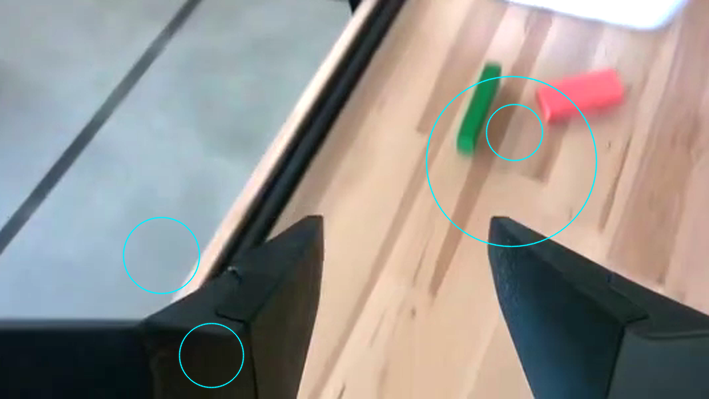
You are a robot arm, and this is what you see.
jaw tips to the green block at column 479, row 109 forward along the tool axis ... 24 centimeters
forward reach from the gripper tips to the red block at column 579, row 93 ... 25 centimeters
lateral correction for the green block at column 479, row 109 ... 7 centimeters right
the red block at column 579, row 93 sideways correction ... 15 centimeters right
